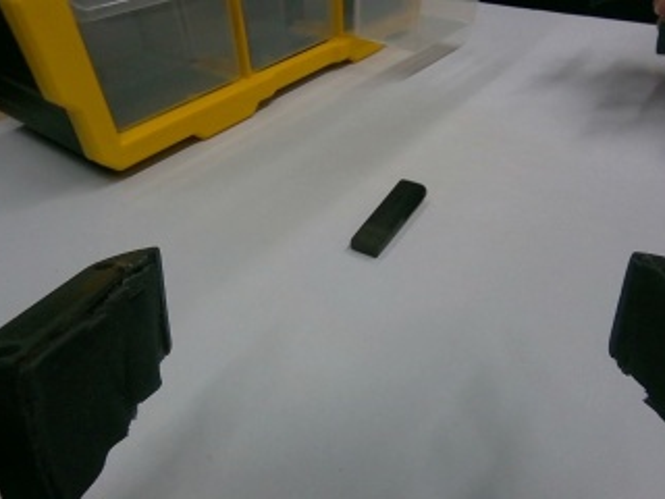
Estimate the distance from the camera to point (441, 221). Tell me briefly.
=> Somewhere near 252 mm.
dist point (441, 221) to point (418, 55)? Answer in a sentence.
=> I get 271 mm.
Is point (129, 242) less than 100 mm out from the lens?
=> No
What's the distance to point (460, 327) from the camera position? Answer in a sentence.
=> The camera is 196 mm from point (460, 327).
Quick sanity check: point (451, 82) more than 800 mm out from the camera?
=> No
depth of point (418, 55)
Tell me briefly.
=> About 453 mm from the camera.
